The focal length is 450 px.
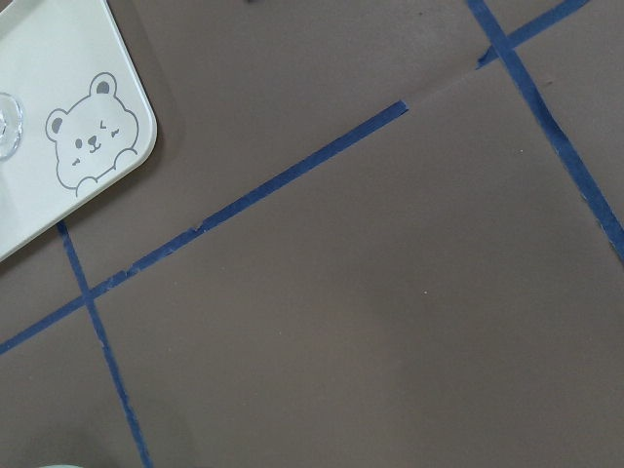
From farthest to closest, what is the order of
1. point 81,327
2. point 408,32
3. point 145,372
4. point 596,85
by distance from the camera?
point 81,327
point 145,372
point 408,32
point 596,85

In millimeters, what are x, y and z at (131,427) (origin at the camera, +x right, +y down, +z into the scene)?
(-158, 170, 391)

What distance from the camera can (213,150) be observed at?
37.3 centimetres

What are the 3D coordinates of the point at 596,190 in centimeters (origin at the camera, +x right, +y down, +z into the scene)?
(17.5, -2.6, 27.9)

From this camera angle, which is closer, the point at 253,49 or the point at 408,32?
the point at 408,32

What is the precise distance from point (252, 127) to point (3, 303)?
1.039 feet

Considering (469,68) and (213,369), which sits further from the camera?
(213,369)

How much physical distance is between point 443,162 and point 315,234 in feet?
0.346

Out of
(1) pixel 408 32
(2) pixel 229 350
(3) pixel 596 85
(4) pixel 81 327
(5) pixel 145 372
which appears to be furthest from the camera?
(4) pixel 81 327

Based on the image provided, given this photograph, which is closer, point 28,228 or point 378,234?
point 378,234

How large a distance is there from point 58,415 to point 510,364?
398 millimetres

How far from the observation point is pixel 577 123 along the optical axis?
28.4 centimetres

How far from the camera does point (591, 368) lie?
0.277 m

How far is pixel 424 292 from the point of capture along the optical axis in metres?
0.312

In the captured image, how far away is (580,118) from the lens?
283 mm

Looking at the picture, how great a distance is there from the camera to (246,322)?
358 mm

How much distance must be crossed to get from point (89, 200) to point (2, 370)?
199mm

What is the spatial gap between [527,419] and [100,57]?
1.491 ft

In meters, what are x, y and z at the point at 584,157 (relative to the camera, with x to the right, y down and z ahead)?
(0.170, -0.047, 0.282)

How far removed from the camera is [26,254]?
1.448ft

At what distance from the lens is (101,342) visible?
406mm

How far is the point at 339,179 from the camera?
1.101 ft

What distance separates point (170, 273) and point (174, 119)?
0.132 meters
